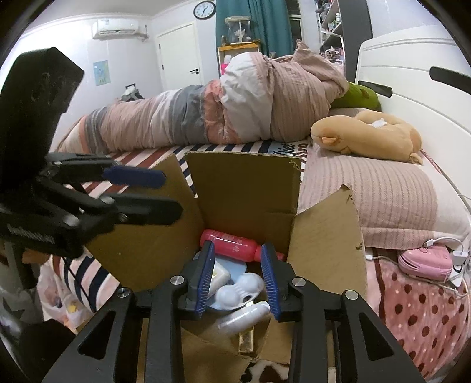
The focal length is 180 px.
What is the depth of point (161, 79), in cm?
275.4
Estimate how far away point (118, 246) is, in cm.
14.1
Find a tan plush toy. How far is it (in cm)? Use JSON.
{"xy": [373, 135], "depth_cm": 31.1}
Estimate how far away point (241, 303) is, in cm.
18.9
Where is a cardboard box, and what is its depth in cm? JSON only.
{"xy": [247, 193], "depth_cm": 20.3}
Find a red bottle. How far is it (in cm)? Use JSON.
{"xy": [238, 247], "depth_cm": 23.7}
